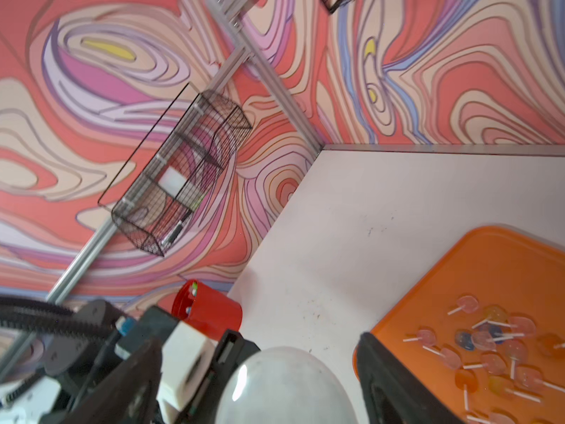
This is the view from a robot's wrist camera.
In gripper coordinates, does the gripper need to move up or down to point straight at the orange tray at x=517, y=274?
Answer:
down
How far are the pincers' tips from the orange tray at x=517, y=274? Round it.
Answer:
43 cm
